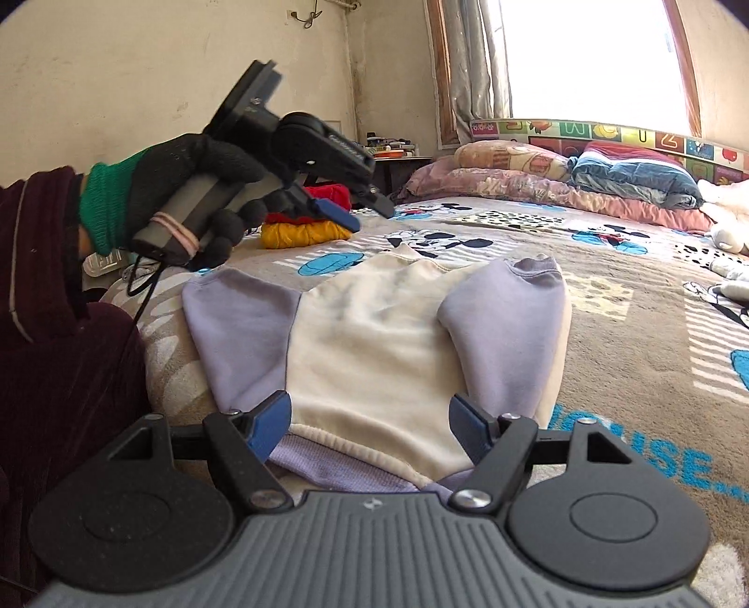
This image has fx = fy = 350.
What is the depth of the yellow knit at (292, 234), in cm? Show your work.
Physical span ~ 18.6 cm
Edges: (260, 237), (350, 231)
Span in pixels = sqrt((350 - 260)**2 + (237 - 231)**2) = 90 px
Distance from the camera = focal length * physical span / span in pixels = 350 * 18.6 / 90 = 72.3 cm
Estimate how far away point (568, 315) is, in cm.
30.3
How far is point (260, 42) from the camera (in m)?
1.633
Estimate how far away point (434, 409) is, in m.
0.215
